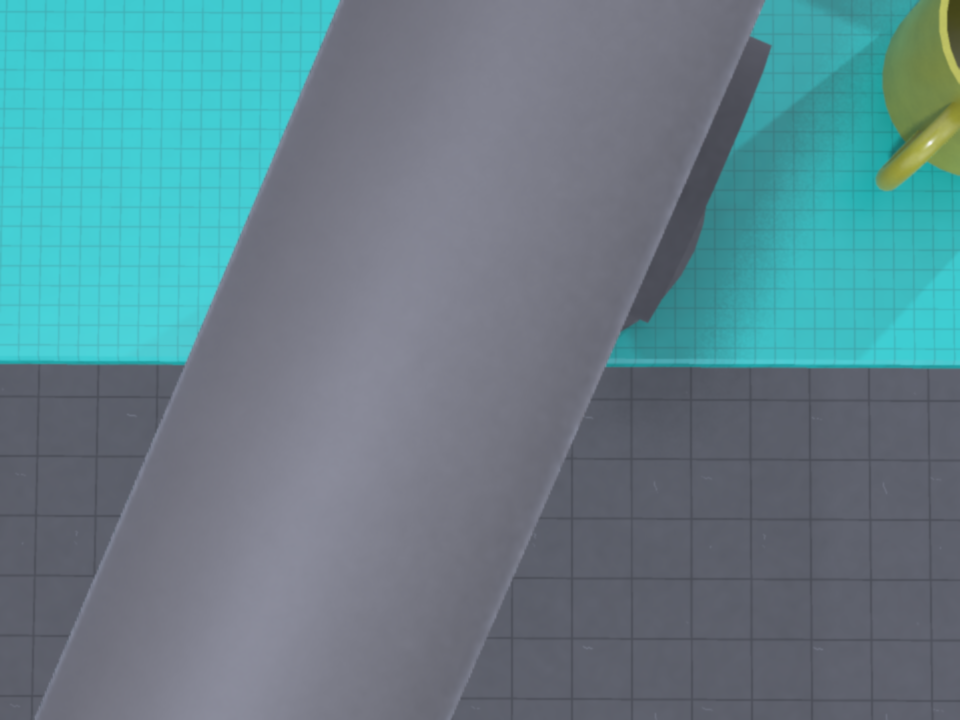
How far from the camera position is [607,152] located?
1.190ft

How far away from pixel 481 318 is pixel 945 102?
1.495ft

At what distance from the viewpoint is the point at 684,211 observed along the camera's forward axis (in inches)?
24.12

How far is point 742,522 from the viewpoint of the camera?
1753 mm

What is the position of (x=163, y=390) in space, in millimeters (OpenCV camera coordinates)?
(-301, 29, 1763)

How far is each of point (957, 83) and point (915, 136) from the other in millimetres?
76

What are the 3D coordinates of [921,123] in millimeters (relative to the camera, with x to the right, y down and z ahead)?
(192, -103, 805)

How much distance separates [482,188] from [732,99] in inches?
10.86

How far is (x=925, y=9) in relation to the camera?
76.8 cm

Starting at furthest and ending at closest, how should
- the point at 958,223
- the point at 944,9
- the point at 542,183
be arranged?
1. the point at 958,223
2. the point at 944,9
3. the point at 542,183

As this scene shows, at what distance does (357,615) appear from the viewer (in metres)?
0.363

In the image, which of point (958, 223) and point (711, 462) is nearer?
point (958, 223)

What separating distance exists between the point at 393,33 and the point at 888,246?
51.5cm

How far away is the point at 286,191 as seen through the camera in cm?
37.5

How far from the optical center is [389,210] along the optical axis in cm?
35.8

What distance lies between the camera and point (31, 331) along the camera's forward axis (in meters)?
0.835

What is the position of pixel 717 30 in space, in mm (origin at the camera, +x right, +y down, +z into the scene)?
(48, -66, 373)

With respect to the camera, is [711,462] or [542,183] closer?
[542,183]

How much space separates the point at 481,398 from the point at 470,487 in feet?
0.059

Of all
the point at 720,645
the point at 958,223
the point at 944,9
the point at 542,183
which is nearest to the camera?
the point at 542,183

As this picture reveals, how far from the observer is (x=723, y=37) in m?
0.375

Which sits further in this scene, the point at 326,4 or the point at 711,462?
the point at 711,462

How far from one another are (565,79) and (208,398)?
96mm
